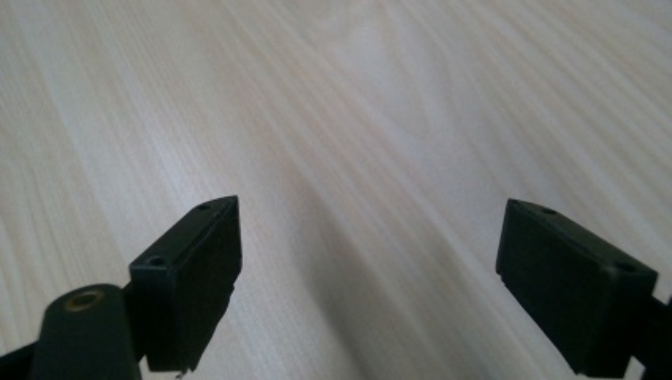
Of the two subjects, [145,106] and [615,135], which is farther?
[145,106]

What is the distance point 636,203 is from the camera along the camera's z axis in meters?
0.125

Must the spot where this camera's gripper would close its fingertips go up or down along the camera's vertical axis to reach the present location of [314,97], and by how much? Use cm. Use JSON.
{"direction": "up", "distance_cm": 4.6}

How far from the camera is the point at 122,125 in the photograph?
15.3 cm

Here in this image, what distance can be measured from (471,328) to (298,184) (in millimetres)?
83

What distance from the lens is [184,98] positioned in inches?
6.02

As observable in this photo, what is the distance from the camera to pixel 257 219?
0.138 meters

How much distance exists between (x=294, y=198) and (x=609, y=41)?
0.468 feet

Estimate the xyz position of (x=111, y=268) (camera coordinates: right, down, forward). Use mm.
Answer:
(-91, 32, 140)

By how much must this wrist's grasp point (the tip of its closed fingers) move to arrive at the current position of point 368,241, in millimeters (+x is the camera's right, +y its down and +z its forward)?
(4, 13, 19)

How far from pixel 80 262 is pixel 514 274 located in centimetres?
16.0

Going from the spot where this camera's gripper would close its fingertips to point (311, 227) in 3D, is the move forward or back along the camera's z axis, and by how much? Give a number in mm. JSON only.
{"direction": "forward", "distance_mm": 23}

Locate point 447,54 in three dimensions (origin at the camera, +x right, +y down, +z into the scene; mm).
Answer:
(47, -57, 145)

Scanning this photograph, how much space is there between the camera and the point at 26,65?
16.5 cm

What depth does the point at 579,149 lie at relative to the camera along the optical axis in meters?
0.131

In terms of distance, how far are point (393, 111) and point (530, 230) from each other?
0.079 metres

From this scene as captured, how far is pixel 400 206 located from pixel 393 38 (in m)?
0.074

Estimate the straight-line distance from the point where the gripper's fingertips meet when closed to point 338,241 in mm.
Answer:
26

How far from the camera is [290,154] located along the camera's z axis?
0.467 feet

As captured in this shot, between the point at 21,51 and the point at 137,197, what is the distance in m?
0.102

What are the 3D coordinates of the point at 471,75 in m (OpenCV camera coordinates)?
(0.056, -0.047, 0.142)

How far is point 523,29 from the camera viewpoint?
0.145m

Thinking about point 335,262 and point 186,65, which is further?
point 186,65

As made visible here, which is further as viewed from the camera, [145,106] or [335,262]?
[145,106]

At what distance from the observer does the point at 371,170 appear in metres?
0.138
